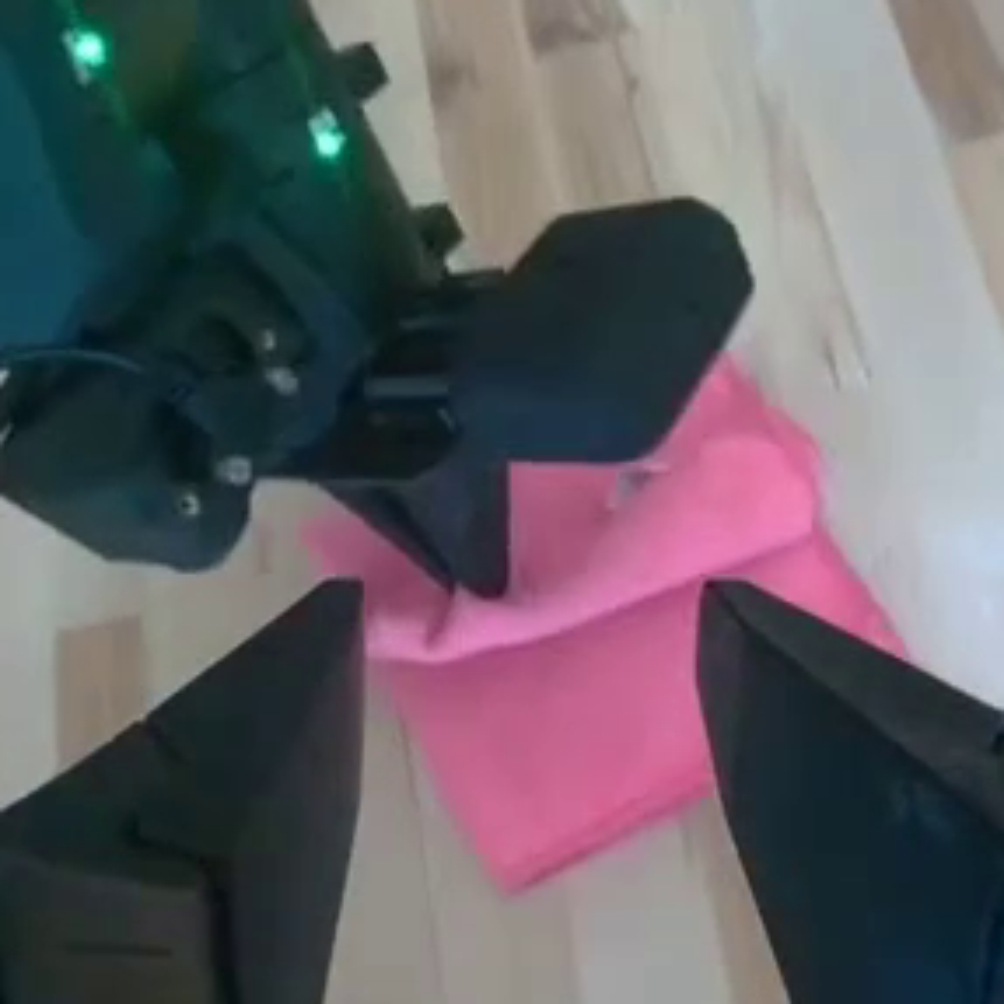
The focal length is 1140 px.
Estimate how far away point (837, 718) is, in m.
0.08
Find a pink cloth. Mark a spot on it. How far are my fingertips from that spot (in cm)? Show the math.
Where the fingertips would meet: pixel (533, 622), depth ~ 10.9 cm
Pink cloth: pixel (540, 676), depth ~ 37.4 cm
Forward = object depth - fingertip depth = 37.4 - 10.9 = 26.5 cm
Right of the fingertips ~ 2.8 cm
Down from the fingertips ~ 6.3 cm
Straight-line distance = sqrt(forward**2 + right**2 + down**2) = sqrt(26.5**2 + 2.8**2 + 6.3**2) = 27.4 cm
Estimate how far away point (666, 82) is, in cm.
43.2
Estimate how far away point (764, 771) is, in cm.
8.9
